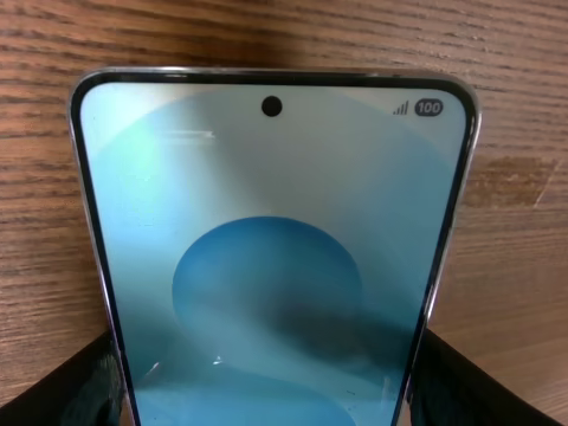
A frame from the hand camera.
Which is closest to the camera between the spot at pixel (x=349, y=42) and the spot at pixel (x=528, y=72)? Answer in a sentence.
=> Looking at the spot at pixel (x=349, y=42) and the spot at pixel (x=528, y=72), what sits nearer the lens is the spot at pixel (x=349, y=42).
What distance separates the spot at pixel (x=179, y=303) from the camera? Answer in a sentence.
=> The spot at pixel (x=179, y=303) lies at roughly 74 millimeters from the camera.
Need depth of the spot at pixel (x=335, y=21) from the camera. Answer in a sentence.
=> Seen from the camera, the spot at pixel (x=335, y=21) lies at a depth of 81 millimeters.
